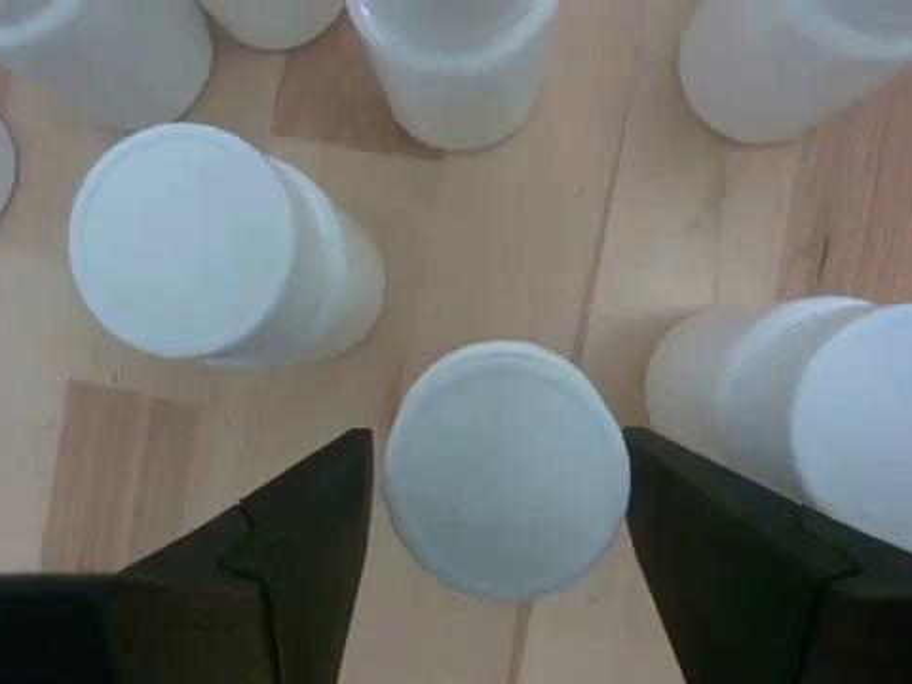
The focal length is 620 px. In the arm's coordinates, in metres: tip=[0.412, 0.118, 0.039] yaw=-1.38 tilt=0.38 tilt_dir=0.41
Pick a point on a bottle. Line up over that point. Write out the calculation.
Bottle: pixel (781, 57)
Spot straight below the gripper: (499, 450)
Error right in the image ≈ 0.053 m
Error up in the image ≈ 0.072 m
Image right, in the arm's axes = (cos(yaw), sin(yaw)) = (cos(-1.38), sin(-1.38)) = (0.190, -0.982)
Image up, in the arm's axes = (-sin(yaw), cos(yaw)) = (0.982, 0.190)
Move = error right * image right + error up * image up = 0.053 * (0.190, -0.982) + 0.072 * (0.982, 0.190) = (0.081, -0.038) m
Target = tip + move = (0.412, 0.118) + (0.081, -0.038) = (0.493, 0.080) m
Distance to move = sqrt(0.081^2 + (-0.038)^2) = 0.089 m
Lined up before the move (within 0.02 m)? 0.089 >= 0.02, so no
